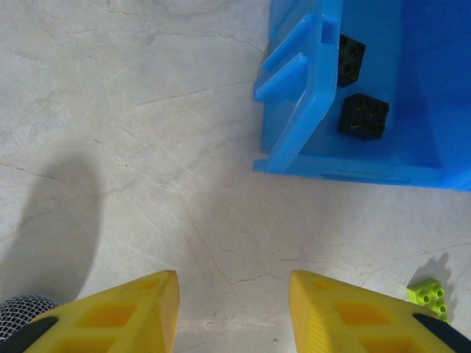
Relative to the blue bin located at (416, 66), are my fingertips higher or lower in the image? lower
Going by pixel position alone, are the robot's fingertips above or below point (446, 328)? above
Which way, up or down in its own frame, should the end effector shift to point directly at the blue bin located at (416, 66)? up
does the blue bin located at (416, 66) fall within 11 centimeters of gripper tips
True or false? false
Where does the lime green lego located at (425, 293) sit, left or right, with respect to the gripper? right
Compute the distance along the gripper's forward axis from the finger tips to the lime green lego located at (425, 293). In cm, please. 12.5 centimeters
